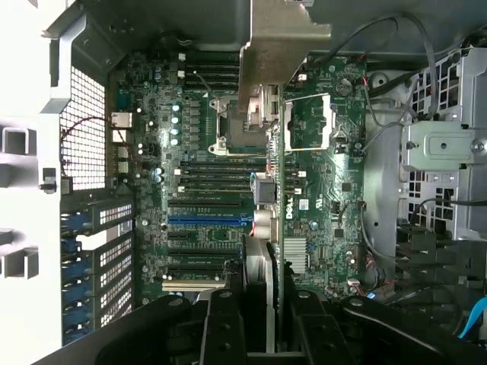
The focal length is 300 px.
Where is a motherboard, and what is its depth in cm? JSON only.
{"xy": [190, 155], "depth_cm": 37.1}
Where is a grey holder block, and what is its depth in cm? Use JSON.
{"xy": [19, 264], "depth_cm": 36.1}
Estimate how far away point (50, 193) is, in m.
0.222
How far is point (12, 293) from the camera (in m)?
0.395
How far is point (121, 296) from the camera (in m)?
0.332
